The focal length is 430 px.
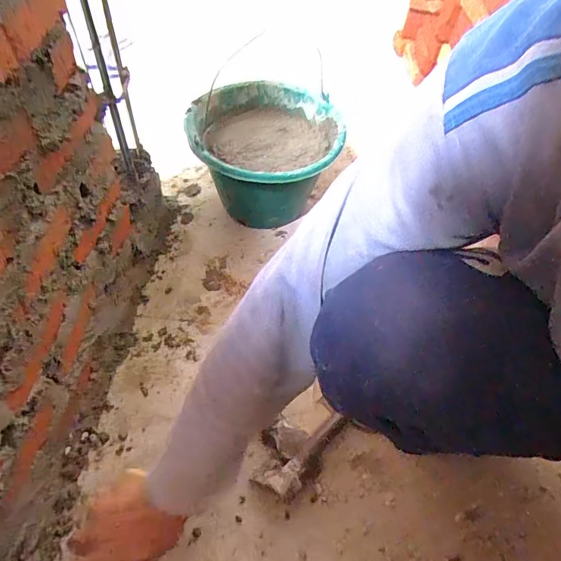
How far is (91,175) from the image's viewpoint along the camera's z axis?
54.3 cm

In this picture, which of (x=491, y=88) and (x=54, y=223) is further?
(x=54, y=223)

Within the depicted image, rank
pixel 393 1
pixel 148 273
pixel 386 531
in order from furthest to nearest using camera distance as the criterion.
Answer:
pixel 393 1 > pixel 148 273 > pixel 386 531

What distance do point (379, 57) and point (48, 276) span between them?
3.515ft

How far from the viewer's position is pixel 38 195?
0.441 m

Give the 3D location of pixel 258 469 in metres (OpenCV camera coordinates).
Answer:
(-0.029, 0.245, 0.553)

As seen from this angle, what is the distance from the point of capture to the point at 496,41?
8.09 inches

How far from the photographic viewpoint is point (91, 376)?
607 millimetres

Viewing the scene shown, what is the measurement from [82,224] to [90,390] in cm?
23.7

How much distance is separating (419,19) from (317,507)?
1177 millimetres

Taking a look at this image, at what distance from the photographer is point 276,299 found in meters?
0.355

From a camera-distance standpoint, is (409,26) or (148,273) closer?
(148,273)

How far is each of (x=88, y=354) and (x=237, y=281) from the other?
260mm

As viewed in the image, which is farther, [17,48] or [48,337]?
[48,337]

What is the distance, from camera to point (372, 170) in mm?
1113

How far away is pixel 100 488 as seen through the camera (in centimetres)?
53.7

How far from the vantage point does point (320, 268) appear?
308 mm

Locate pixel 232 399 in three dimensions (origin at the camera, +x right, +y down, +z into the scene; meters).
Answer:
(-0.045, 0.112, 0.401)

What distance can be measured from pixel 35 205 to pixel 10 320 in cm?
11.9

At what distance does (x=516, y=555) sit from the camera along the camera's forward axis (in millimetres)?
513

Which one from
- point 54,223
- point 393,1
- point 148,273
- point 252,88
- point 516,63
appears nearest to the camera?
point 516,63

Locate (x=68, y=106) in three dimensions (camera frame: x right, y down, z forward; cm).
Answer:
(-23.3, -19.0, 46.9)

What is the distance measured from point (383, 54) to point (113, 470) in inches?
47.03
